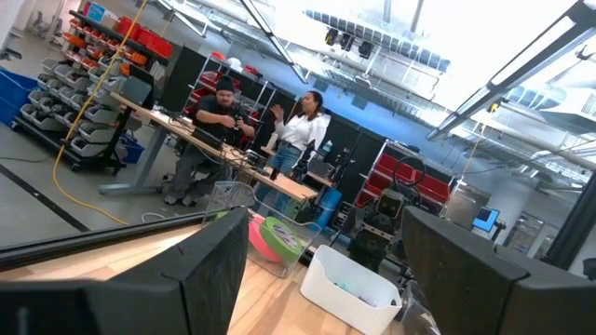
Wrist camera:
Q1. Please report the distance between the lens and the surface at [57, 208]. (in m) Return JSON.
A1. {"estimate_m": 1.996}

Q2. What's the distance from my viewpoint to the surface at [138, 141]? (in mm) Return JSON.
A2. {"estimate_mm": 3272}

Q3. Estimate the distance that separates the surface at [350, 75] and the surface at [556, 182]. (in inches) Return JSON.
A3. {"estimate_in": 130.8}

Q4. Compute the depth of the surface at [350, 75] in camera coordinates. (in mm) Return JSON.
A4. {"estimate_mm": 4898}

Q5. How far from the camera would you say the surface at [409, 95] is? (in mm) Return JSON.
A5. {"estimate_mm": 4701}

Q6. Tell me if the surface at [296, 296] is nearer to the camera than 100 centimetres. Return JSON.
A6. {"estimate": true}

